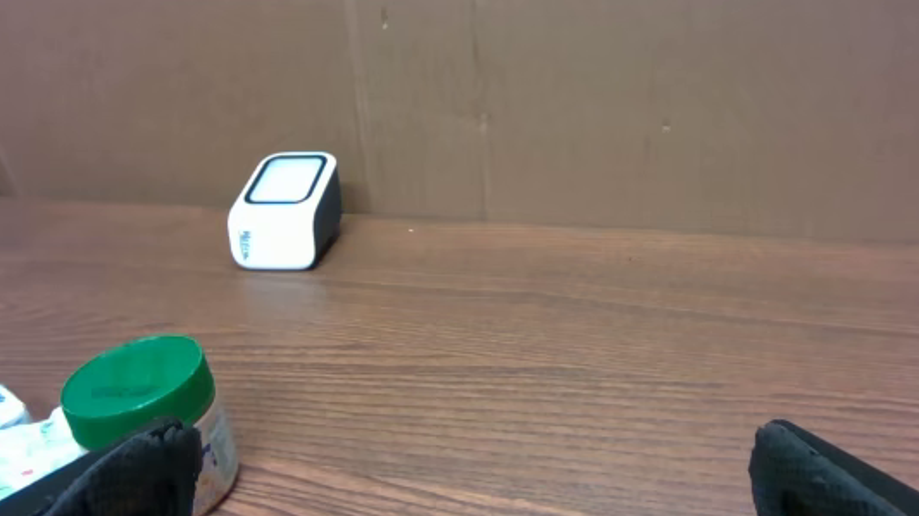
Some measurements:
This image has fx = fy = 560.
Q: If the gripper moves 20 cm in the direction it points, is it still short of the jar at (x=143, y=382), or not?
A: no
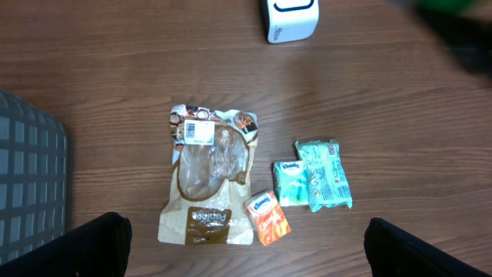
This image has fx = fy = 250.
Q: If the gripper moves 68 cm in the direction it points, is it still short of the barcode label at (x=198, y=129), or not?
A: no
